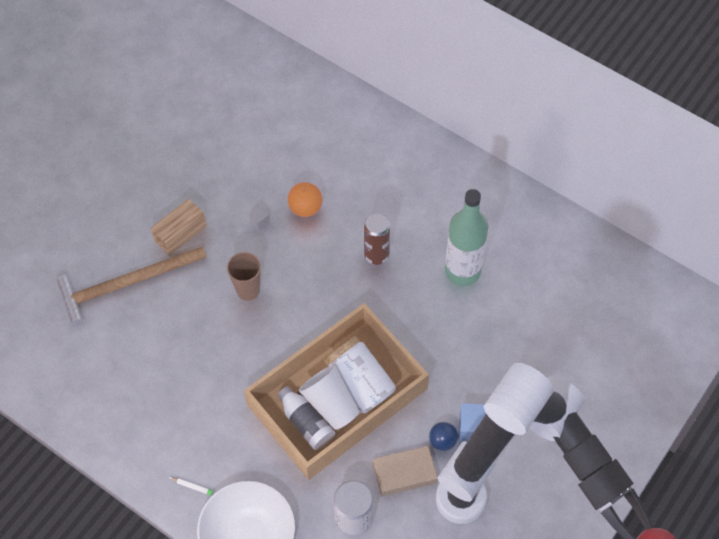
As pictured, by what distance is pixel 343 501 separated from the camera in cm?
231.9

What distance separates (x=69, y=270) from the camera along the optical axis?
2.670 meters

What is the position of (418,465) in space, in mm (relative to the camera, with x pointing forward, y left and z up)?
(2433, -112, -375)

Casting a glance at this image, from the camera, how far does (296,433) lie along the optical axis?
2494 millimetres

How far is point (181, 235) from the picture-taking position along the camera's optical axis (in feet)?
8.735

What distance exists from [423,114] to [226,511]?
3.267 ft

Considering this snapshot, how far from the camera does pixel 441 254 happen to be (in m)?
2.679

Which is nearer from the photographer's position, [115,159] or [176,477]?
[176,477]

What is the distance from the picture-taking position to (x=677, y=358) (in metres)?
2.564

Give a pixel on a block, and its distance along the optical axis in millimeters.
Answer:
(179,226), 2652 millimeters

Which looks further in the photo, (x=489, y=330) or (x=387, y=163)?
(x=387, y=163)

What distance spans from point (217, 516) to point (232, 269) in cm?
49.9

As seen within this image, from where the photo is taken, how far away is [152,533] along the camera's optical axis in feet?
10.798

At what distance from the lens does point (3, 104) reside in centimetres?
286.8

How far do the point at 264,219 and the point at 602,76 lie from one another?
0.777 metres

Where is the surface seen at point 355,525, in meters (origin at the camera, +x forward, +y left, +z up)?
(2.345, 0.007, -0.473)

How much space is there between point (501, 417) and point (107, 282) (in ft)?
3.508

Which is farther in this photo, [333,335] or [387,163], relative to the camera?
[387,163]
